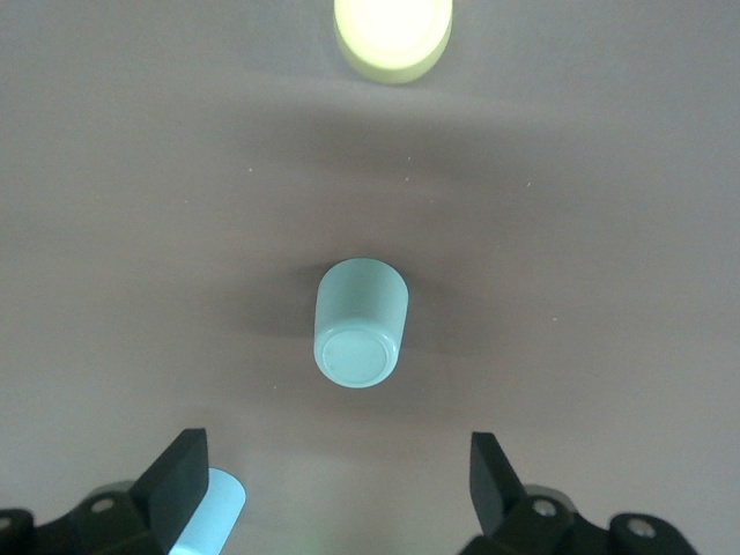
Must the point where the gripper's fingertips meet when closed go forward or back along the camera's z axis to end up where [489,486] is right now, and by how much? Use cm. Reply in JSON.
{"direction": "back", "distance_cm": 4.1}

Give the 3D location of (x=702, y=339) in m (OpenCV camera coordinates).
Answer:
(0.280, 0.051, 0.376)

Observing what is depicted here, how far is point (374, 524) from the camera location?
0.49 meters

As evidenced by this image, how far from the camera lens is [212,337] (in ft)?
1.30

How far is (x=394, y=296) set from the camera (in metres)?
0.34

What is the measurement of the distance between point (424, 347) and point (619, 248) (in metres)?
0.17

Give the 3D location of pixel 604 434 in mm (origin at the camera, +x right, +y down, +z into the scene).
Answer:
(221, 148, 425)

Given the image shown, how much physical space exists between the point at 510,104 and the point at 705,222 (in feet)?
0.58

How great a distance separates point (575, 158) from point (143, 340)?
0.39m

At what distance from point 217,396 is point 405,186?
10.42 inches

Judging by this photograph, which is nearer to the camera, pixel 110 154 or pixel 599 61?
pixel 599 61

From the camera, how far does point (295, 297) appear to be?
1.232 feet

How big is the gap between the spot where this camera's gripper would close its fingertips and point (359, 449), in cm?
30.2

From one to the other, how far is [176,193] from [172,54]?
3.80 inches

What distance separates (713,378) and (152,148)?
1.653 feet

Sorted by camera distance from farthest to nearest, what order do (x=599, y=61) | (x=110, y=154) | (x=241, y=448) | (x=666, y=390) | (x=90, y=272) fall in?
1. (x=241, y=448)
2. (x=666, y=390)
3. (x=90, y=272)
4. (x=110, y=154)
5. (x=599, y=61)

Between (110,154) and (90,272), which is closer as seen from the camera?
(110,154)

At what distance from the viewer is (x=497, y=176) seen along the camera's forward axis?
326 mm

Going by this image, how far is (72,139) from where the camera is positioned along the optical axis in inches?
12.83

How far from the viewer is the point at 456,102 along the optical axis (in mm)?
305

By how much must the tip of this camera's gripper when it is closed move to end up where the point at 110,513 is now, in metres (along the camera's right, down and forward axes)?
(-0.050, -0.005, -0.061)

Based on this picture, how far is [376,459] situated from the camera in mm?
450

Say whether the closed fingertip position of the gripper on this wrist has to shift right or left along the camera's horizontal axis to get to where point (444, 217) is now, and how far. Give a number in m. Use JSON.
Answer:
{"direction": "right", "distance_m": 0.065}

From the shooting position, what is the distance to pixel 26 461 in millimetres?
473

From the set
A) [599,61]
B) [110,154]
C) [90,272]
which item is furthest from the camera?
[90,272]

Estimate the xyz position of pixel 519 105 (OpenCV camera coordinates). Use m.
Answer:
(0.101, -0.119, 0.305)

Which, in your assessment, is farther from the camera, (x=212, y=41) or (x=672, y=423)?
(x=672, y=423)
